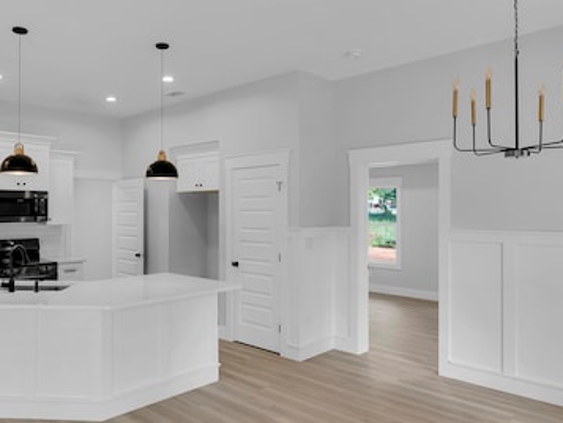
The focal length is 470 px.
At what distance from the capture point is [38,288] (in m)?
3.50

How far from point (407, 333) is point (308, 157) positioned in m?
2.77

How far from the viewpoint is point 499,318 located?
4.42 m

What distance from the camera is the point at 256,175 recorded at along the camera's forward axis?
520cm

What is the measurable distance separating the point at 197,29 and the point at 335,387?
10.6ft

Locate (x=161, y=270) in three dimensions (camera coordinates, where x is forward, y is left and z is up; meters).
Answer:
(6.03, 1.60, -0.78)

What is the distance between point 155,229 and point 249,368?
2.49m

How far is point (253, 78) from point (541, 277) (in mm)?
3204

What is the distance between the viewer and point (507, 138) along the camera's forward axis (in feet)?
14.4

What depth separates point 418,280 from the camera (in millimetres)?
8867

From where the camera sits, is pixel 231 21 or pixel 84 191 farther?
pixel 84 191

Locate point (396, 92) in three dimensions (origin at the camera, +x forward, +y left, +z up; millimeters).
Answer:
(4929, -1097, 1186)

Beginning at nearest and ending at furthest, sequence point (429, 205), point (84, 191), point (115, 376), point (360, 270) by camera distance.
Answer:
point (115, 376) < point (360, 270) < point (84, 191) < point (429, 205)

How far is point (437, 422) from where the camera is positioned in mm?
3693

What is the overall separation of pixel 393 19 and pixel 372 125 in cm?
140

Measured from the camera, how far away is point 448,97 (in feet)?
15.1

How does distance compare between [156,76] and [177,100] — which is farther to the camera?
[177,100]

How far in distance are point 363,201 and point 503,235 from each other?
1388 mm

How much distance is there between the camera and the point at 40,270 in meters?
5.15

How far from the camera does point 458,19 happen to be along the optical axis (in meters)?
3.89

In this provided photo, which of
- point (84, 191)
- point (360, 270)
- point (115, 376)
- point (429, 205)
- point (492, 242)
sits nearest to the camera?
point (115, 376)

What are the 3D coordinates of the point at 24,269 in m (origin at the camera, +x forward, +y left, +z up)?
(5.02, 2.98, -0.67)

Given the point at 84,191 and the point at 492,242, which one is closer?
the point at 492,242
